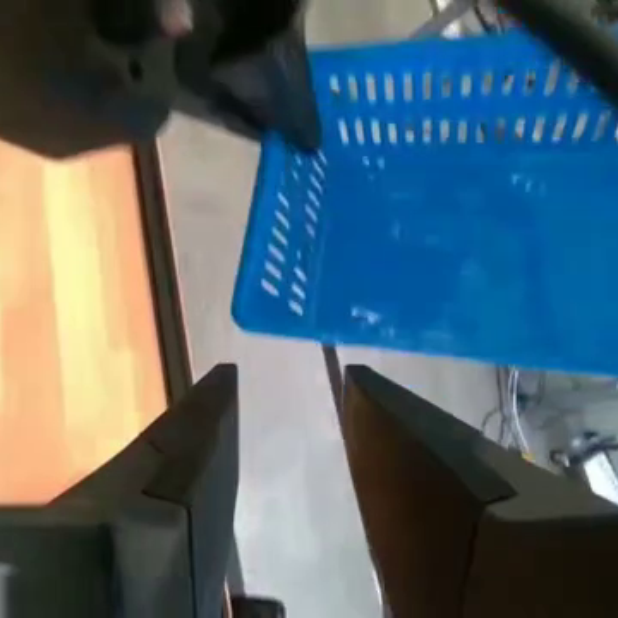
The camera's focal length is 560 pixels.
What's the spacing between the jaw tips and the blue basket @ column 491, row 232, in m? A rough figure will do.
0.19 metres
